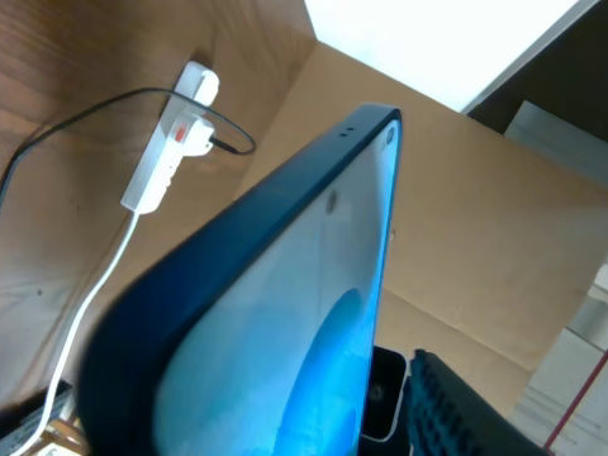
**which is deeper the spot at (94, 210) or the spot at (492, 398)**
The more distant is the spot at (492, 398).

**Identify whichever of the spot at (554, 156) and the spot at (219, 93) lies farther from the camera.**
The spot at (554, 156) is the more distant one.

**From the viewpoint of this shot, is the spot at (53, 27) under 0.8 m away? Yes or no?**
yes

